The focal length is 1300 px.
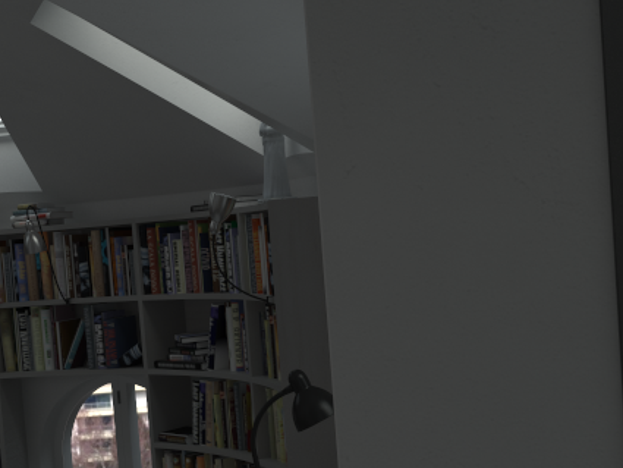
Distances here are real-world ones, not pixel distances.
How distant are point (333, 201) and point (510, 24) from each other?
1.46 ft

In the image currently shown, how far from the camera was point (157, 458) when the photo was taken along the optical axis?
21.6 feet

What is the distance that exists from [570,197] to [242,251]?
142 inches

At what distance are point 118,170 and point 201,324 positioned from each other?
36.0 inches

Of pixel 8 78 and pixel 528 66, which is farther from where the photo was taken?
pixel 8 78

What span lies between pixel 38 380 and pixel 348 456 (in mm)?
5123

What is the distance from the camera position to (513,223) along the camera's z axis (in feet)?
7.77

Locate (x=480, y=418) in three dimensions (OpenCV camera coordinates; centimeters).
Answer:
(31, 34, 238)

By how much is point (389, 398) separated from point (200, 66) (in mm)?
1895

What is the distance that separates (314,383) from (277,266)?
470 millimetres

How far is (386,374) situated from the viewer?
240cm

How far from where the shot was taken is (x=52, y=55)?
591 centimetres

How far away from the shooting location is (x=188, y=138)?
622cm

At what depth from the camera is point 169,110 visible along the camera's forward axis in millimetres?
5981

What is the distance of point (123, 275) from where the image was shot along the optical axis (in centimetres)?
665

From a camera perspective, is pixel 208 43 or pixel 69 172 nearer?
pixel 208 43

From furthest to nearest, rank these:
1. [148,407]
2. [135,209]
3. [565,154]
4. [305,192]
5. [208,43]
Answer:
[135,209] > [148,407] > [305,192] > [208,43] > [565,154]

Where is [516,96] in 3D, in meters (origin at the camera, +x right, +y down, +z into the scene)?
(0.37, -0.24, 2.36)

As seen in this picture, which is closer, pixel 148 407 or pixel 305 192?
pixel 305 192

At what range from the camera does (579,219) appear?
2352 mm

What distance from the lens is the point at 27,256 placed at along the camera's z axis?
22.6 feet

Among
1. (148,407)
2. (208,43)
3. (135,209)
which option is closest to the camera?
(208,43)

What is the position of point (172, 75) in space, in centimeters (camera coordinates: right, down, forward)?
(-63, -71, 587)
